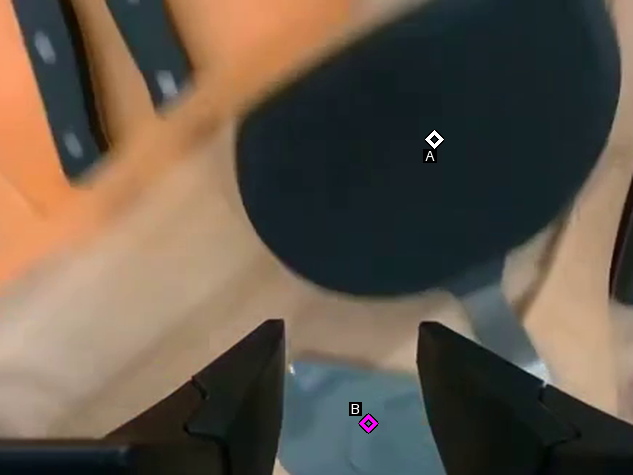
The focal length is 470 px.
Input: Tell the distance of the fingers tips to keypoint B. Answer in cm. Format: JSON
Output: {"answer_cm": 12.1}
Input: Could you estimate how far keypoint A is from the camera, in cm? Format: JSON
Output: {"answer_cm": 16.1}
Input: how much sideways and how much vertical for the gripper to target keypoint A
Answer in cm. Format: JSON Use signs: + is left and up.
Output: {"left_cm": -3.4, "up_cm": 4.1}
